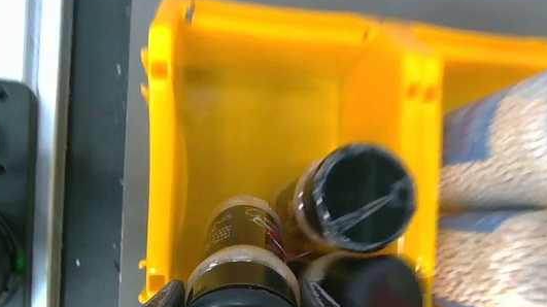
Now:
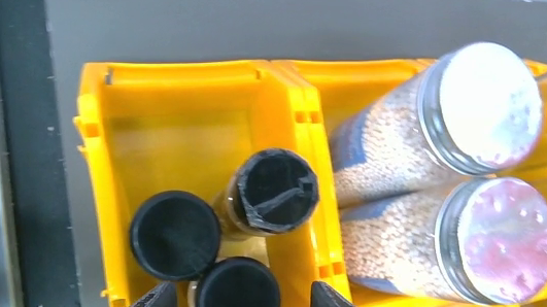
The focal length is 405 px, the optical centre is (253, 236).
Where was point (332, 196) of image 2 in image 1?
[433, 197]
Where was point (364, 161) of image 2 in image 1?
[483, 158]
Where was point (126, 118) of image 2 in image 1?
[201, 69]
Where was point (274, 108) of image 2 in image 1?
[378, 78]
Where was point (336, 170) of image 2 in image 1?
[444, 164]
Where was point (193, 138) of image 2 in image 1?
[272, 103]
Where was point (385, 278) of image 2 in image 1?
out of view
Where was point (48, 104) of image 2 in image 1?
[121, 42]
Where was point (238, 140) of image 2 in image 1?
[324, 113]
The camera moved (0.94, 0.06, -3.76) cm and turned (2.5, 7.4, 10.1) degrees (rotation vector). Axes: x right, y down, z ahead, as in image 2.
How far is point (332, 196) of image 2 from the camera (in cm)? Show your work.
In image 1: (433, 197)
Lens distortion: small
Without the rotation = (433, 197) rotated by (-2.5, -7.4, -10.1) degrees = (366, 191)
Parallax in x = 366 - 332 = 34 px
Pixels from centre = 366 - 253 = 113 px
Depth = (focal length × move right - pixels from centre × move ahead) / parallax = (405 × 0.94 - 113 × (-3.76)) / 34 = (380.7 - (-424.88)) / 34 = 805.58 / 34 = 23.7 cm
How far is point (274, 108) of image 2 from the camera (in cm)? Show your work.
In image 1: (378, 78)
Lens distortion: small
Without the rotation = (378, 78) rotated by (-2.5, -7.4, -10.1) degrees = (295, 88)
Parallax in x = 295 - 274 = 21 px
Pixels from centre = 295 - 253 = 42 px
Depth = (focal length × move right - pixels from centre × move ahead) / parallax = (405 × 0.94 - 42 × (-3.76)) / 21 = (380.7 - (-157.92)) / 21 = 538.62 / 21 = 25.6 cm
